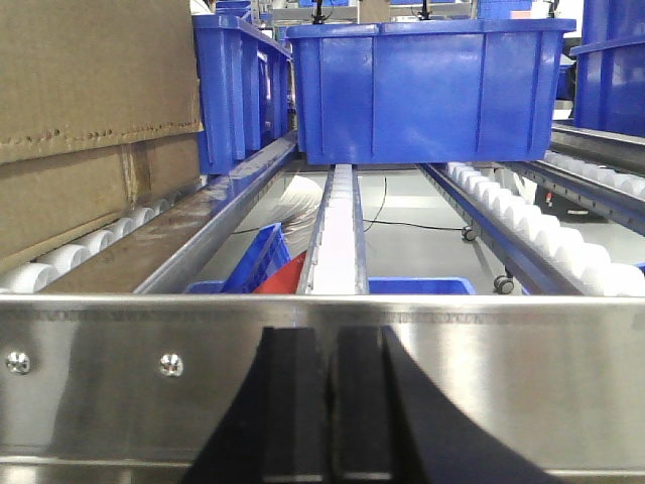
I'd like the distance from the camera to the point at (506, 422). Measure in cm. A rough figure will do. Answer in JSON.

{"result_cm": 18}

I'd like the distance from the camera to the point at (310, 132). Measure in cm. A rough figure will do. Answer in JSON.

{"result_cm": 66}

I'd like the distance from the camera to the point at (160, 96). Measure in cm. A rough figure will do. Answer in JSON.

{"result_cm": 45}

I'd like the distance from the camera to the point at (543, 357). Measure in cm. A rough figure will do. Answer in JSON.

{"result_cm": 18}

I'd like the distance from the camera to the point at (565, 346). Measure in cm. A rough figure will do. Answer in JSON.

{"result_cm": 18}

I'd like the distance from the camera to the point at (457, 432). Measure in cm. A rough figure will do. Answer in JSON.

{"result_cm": 8}

